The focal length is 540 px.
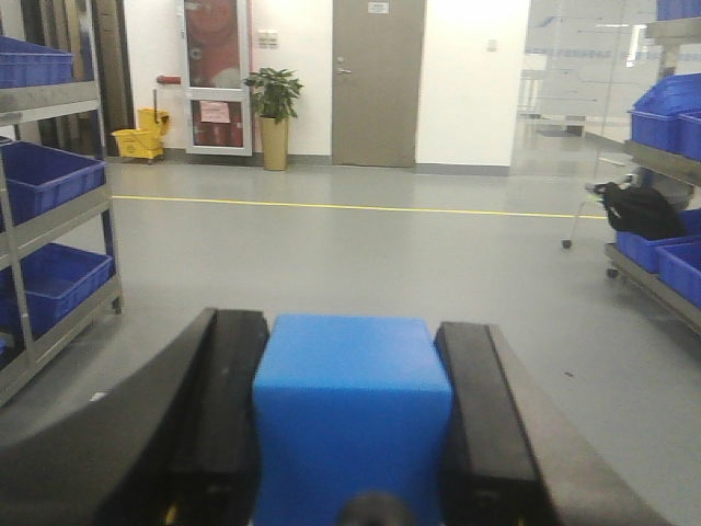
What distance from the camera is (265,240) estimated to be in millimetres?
3281

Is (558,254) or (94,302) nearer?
(94,302)

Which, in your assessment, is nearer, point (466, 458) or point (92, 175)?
point (466, 458)

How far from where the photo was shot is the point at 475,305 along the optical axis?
2505mm

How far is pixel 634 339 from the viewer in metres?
2.237

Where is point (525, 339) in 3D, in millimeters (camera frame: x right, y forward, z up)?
(765, 2217, -411)

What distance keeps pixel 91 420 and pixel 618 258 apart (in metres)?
2.854

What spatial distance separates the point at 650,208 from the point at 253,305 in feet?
5.881

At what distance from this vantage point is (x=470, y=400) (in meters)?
0.085

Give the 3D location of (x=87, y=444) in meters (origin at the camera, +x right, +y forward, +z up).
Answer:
(-0.032, 0.069, -0.026)

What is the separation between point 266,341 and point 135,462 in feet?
0.120

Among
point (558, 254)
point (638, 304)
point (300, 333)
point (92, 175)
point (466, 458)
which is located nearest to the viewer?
point (466, 458)

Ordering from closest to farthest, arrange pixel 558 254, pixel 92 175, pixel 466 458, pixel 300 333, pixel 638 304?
pixel 466 458 < pixel 300 333 < pixel 92 175 < pixel 638 304 < pixel 558 254

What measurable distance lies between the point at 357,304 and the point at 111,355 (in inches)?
41.10

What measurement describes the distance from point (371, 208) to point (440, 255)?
102.9 centimetres

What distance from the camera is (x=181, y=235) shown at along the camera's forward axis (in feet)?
10.936

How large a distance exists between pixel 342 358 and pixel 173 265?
2.900 meters

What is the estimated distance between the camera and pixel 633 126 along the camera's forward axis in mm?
2499

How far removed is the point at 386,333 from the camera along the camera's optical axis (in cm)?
10.3

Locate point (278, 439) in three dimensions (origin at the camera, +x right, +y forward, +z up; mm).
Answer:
(-10, 88, -33)

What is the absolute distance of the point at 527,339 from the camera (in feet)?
7.274

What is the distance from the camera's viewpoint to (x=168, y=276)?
2728mm

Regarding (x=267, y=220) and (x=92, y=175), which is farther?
(x=267, y=220)
